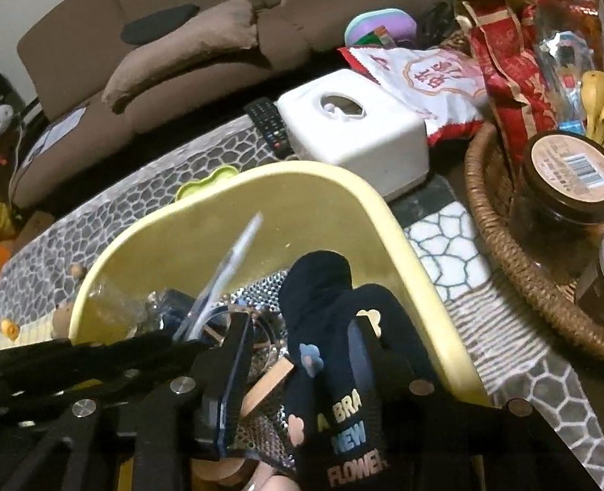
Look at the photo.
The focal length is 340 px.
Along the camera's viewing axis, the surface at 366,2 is 92 cm out.
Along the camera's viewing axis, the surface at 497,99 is 26 cm out.
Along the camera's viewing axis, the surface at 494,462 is 5 cm out.
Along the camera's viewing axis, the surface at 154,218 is 22 cm out.
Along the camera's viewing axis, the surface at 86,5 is 100 cm out.
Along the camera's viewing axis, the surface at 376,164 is 31 cm out.
